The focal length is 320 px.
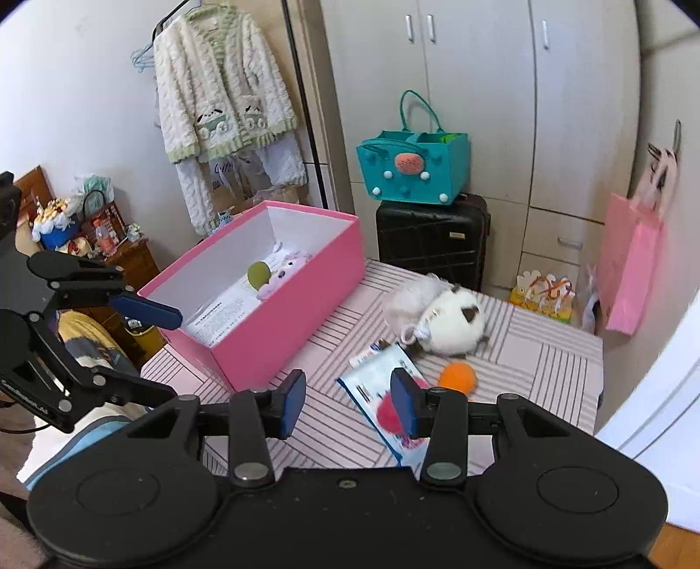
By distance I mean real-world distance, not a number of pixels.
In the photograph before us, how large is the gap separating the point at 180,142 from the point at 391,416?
1.156 metres

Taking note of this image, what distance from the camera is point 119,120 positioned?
1165mm

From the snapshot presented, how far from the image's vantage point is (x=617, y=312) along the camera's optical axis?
1.806 ft

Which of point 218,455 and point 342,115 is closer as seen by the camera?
point 218,455

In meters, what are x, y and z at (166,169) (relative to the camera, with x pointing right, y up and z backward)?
(-0.997, 0.754, -1.509)

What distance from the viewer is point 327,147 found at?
1.346 m

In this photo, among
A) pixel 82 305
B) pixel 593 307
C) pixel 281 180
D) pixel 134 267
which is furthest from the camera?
pixel 281 180

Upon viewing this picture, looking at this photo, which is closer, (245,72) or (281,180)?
(245,72)

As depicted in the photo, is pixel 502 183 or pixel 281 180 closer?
pixel 502 183

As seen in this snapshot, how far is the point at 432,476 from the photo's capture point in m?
0.055

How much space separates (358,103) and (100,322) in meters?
1.395

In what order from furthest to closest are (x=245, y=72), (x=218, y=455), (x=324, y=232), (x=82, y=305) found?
(x=245, y=72) > (x=324, y=232) > (x=218, y=455) > (x=82, y=305)

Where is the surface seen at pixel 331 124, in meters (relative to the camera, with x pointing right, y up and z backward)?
(-0.064, 0.796, -1.286)

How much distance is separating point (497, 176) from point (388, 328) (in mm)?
824

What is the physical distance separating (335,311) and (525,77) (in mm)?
907

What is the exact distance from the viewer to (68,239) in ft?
3.446

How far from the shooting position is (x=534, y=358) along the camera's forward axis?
0.374 m

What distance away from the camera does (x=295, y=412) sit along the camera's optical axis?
11.3cm

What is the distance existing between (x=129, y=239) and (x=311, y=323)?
1.266m

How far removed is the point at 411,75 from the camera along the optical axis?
86.8 cm

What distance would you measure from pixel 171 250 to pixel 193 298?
58.03 inches

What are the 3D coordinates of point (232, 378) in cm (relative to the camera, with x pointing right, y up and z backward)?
(-12.6, -8.2, -34.2)

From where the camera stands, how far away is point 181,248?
176.3cm
